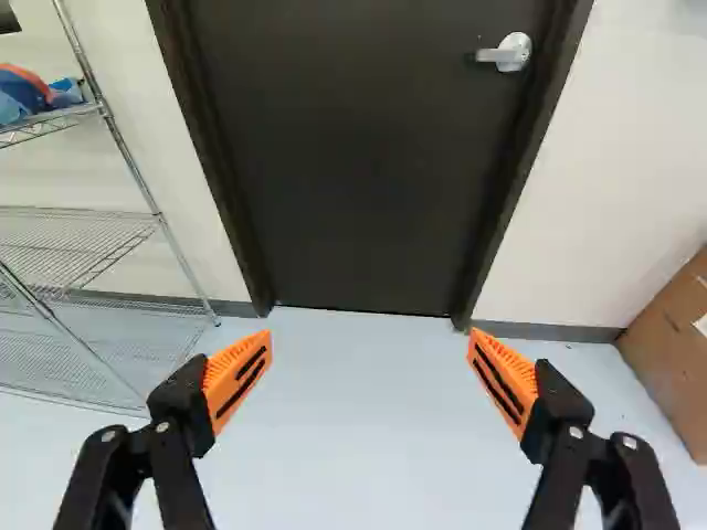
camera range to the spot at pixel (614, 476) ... 0.097 m
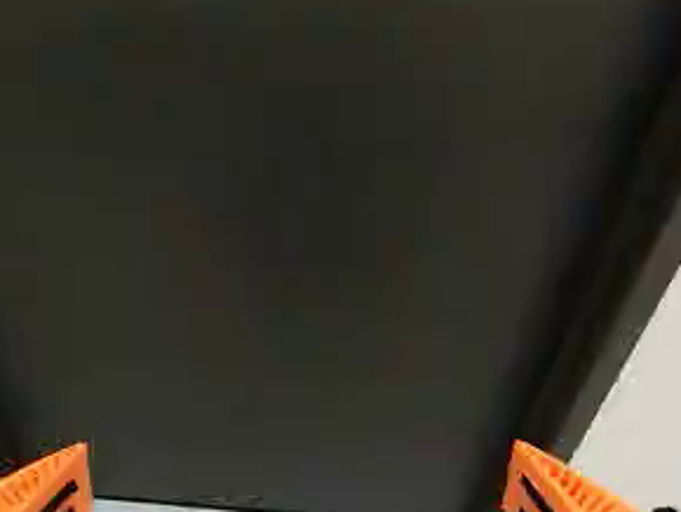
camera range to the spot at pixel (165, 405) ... 0.872 m
